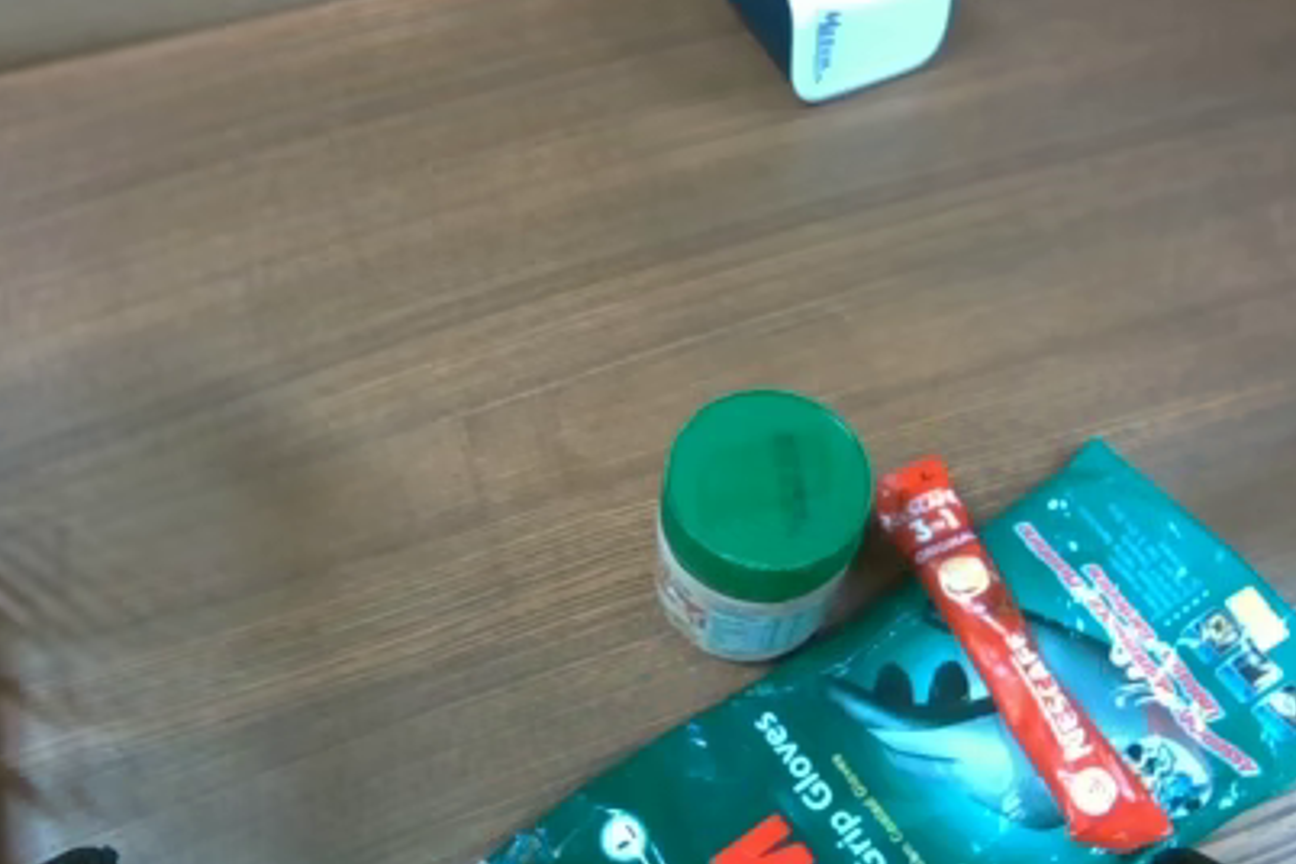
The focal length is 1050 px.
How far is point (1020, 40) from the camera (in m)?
0.543
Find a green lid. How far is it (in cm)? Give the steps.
Pixel: (762, 494)
Opposite edges: (765, 391), (765, 601)
Size in pixels = 601 - 391 = 210 px
Actual size ~ 6.8 cm
Distance from the camera = focal length * actual size / size in pixels = 1050 * 6.8 / 210 = 34.0 cm
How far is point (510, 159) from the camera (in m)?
0.503
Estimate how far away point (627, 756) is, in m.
0.370
